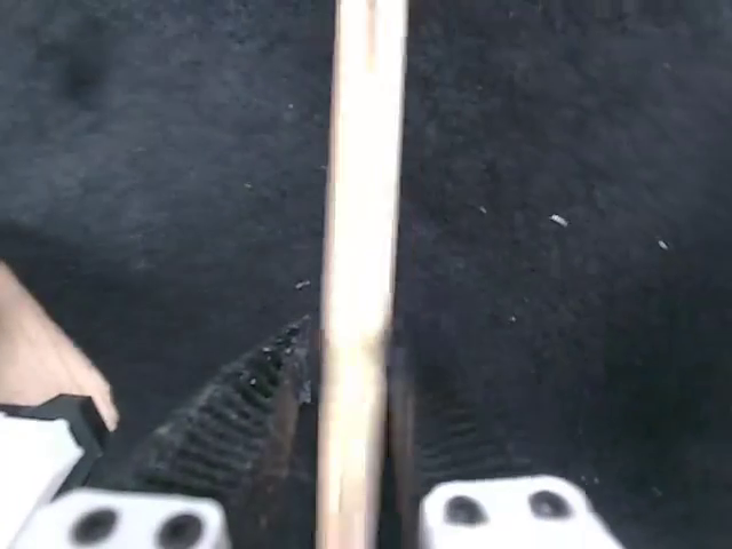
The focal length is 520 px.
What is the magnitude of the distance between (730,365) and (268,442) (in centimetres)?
10.8

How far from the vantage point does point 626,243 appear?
0.121m

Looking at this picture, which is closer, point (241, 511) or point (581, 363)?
point (241, 511)

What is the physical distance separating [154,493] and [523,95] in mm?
108

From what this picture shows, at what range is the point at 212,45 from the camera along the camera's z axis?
120 millimetres

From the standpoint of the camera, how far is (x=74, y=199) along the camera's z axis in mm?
124

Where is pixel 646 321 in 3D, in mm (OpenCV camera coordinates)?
(68, 13, 123)

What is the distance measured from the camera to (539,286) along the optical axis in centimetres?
12.3

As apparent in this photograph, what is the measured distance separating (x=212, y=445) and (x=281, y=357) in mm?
26

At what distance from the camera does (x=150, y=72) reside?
0.121 m

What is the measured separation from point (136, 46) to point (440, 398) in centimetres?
10.4

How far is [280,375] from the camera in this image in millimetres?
107

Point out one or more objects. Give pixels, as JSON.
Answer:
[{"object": "chopstick", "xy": [360, 229]}]

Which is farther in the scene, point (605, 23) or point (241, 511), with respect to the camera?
point (605, 23)

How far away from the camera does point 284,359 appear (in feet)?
0.365

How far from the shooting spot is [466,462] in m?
0.090

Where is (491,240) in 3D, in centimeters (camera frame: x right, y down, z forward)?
(3.1, -0.6, 12.2)
